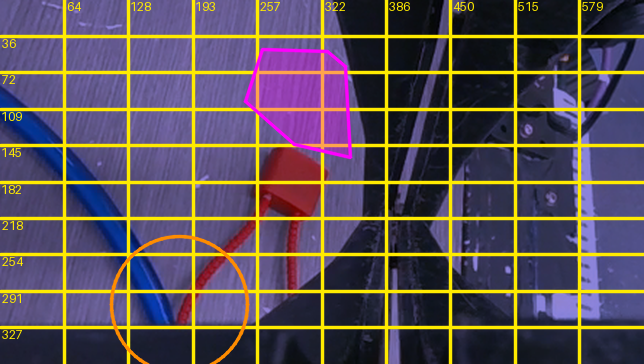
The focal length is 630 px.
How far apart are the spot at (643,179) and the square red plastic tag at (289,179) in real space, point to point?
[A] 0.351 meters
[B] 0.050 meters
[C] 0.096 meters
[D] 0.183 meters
[A] 0.351 meters
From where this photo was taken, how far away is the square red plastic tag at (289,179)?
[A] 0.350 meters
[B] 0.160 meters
[A] 0.350 meters
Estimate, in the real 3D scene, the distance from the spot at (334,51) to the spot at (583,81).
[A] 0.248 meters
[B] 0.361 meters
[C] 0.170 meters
[A] 0.248 meters
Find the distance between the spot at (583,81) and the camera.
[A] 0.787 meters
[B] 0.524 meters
[B] 0.524 meters
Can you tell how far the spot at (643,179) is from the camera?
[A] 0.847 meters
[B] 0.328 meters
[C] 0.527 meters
[C] 0.527 meters
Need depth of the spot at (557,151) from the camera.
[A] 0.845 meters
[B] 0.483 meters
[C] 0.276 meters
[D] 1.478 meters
[B] 0.483 meters
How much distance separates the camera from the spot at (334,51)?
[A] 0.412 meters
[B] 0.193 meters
[A] 0.412 meters
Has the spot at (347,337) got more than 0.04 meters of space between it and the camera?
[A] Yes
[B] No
[A] Yes
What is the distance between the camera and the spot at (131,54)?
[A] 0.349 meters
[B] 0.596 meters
[A] 0.349 meters
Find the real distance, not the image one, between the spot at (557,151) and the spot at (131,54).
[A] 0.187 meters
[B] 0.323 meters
[B] 0.323 meters
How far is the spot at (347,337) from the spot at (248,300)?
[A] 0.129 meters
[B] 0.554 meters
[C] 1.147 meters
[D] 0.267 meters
[D] 0.267 meters
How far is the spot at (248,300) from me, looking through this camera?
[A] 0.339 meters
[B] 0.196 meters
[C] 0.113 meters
[A] 0.339 meters
